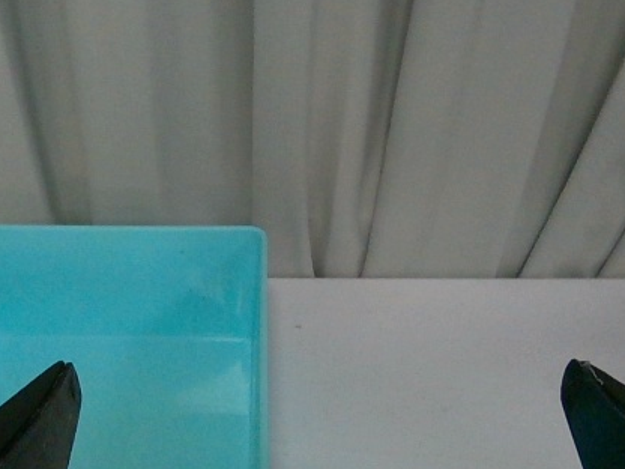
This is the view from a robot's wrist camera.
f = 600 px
Looking at the image, is the turquoise plastic bin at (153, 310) situated on the gripper's left or right?
1: right
2: left
2

